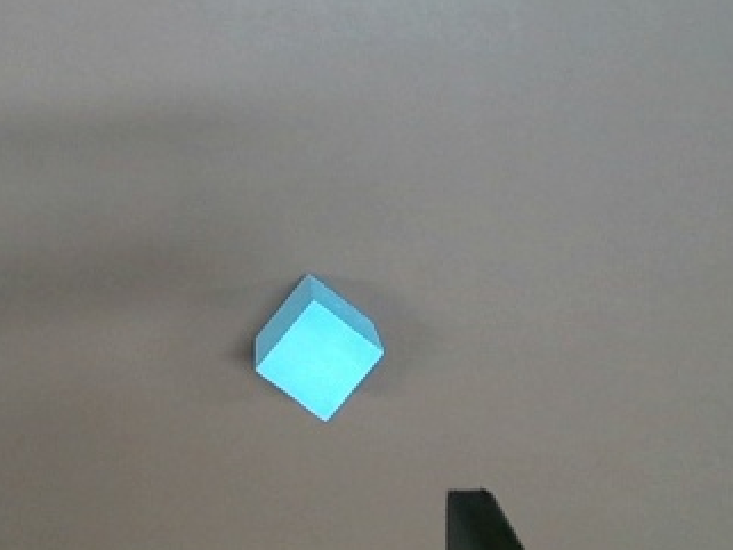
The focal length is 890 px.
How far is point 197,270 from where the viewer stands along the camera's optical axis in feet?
1.984

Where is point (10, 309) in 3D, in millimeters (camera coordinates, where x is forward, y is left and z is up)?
(596, 248, -25)

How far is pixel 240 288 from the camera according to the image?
612 mm

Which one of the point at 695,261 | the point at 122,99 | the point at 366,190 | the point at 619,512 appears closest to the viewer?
the point at 122,99

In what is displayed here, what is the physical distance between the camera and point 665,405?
2.213ft

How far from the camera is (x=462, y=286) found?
24.83 inches

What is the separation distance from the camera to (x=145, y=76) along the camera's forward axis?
56.3 cm

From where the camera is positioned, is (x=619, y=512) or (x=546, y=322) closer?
(x=546, y=322)

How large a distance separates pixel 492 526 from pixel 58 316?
0.516 m

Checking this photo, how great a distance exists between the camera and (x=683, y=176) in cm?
62.7

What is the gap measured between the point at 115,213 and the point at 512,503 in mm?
356

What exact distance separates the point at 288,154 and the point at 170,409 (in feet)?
0.664

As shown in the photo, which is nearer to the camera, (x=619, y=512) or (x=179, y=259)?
(x=179, y=259)

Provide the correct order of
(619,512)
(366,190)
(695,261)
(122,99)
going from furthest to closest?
(619,512) → (695,261) → (366,190) → (122,99)

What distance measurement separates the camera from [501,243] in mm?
625

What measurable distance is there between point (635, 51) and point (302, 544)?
42.0 cm

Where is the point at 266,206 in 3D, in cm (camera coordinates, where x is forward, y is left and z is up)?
(59.8, 6.9, 4.7)

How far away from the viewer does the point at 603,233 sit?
632 millimetres

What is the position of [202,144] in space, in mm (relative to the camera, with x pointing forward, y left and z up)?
(580, 110, 87)

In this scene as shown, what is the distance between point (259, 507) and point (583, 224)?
30.7cm

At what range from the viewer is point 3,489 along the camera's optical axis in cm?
63.4

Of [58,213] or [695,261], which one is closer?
[58,213]

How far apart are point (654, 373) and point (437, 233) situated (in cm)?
18.8
